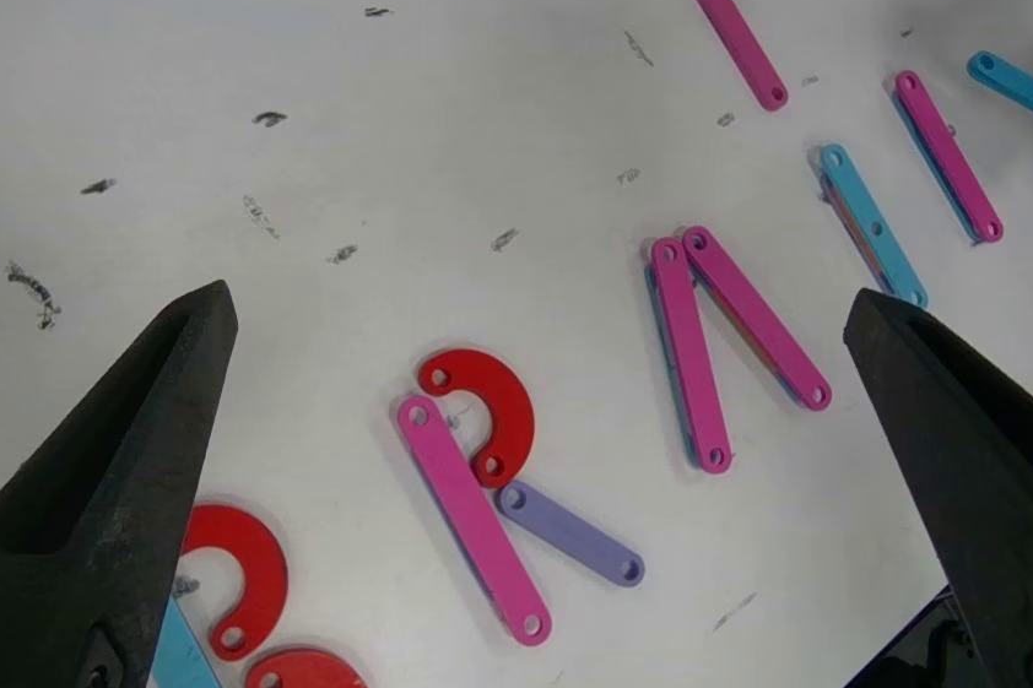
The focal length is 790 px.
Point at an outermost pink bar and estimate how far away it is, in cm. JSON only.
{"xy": [914, 101], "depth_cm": 52.7}
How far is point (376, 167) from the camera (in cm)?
40.3
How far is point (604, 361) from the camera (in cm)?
42.4
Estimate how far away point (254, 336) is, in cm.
36.7
